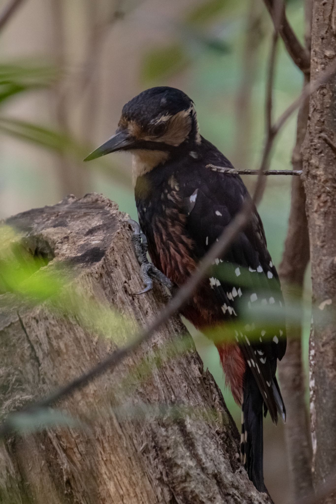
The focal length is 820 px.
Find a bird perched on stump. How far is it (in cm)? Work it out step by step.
Pixel: (184, 241)
Edges: (148, 89), (263, 489)
Apparent size = sqrt((263 - 148)^2 + (489 - 89)^2) = 416 px
Actual size ≈ 23.5 cm
Distance from the camera = focal length * actual size / apparent size = 820 * 23.5 / 416 = 46.3 cm
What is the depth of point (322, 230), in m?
0.376
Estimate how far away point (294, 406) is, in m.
0.472
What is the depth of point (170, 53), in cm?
49.4
